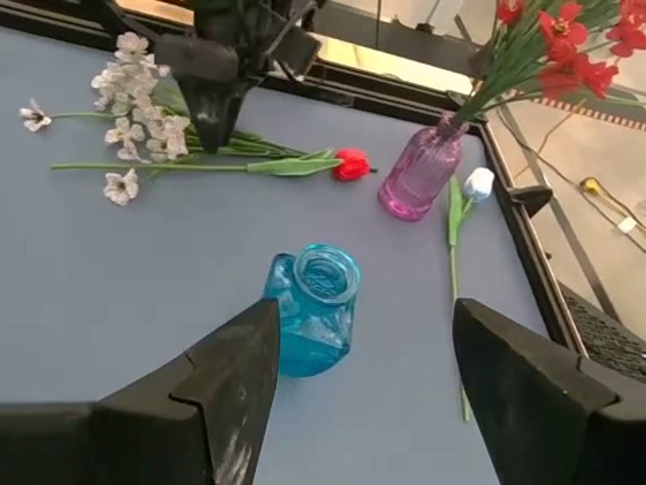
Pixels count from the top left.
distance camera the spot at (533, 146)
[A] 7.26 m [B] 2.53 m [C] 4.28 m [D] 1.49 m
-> [B] 2.53 m
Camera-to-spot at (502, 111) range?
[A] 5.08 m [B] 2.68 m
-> [B] 2.68 m
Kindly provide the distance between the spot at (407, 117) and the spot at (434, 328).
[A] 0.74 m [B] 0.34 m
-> [B] 0.34 m
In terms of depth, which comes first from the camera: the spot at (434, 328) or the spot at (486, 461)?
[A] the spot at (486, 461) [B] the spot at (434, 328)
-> [A] the spot at (486, 461)
